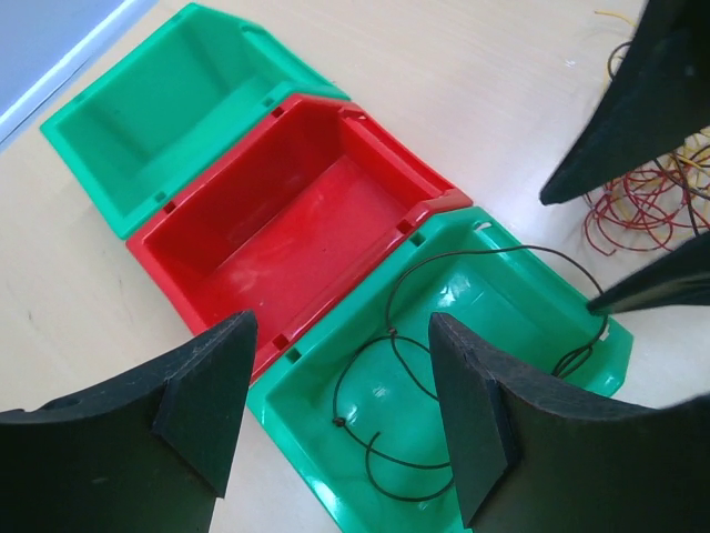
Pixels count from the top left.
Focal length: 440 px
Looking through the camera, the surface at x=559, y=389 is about 8.1 cm away.
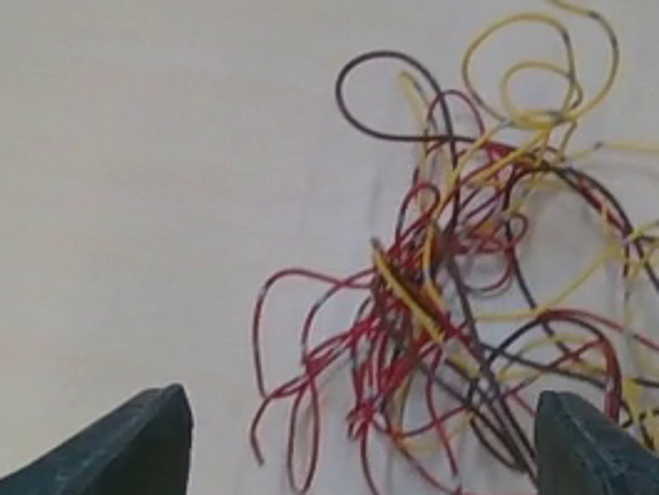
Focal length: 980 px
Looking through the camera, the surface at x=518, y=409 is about 27.9 cm away.
